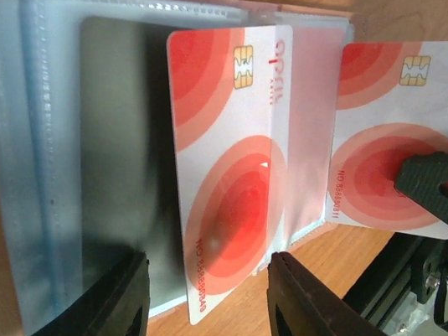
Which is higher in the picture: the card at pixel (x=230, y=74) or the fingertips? The card at pixel (x=230, y=74).
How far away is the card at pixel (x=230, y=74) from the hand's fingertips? About 5.7 cm.
